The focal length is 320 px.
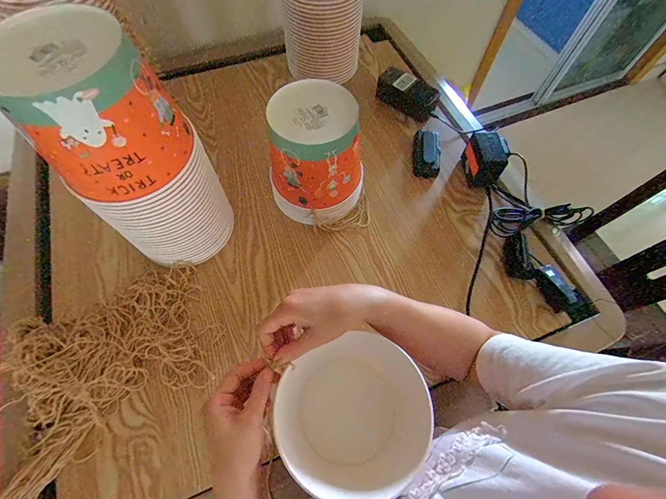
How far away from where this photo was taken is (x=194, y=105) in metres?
0.72

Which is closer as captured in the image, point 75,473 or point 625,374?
point 625,374

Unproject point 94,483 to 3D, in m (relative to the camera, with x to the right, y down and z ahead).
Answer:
(-0.308, 0.301, 0.416)

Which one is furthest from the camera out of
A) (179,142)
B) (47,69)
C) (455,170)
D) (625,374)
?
(455,170)

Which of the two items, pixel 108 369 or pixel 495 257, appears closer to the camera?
pixel 108 369

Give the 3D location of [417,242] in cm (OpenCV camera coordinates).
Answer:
(15.0, -1.3, 57.8)

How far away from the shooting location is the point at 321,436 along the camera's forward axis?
0.44 metres

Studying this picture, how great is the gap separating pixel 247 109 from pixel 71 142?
47.2cm

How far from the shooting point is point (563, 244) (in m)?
0.58

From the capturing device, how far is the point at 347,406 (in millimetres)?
458

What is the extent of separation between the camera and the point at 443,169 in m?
0.65

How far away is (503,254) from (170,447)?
0.58 meters

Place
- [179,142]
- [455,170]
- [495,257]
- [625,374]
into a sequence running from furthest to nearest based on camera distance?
[455,170], [495,257], [179,142], [625,374]

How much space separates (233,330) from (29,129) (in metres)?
0.34

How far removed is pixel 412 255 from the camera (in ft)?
1.85

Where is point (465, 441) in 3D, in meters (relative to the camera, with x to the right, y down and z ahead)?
(0.135, 0.194, 0.327)

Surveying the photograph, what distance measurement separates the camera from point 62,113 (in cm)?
28.0

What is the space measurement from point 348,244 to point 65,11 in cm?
44.5

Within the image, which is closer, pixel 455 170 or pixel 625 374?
pixel 625 374

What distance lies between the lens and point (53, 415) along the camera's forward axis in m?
0.43

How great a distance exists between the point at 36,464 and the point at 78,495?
6.6cm

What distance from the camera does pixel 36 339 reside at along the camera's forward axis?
18.18 inches

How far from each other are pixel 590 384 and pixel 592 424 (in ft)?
0.12
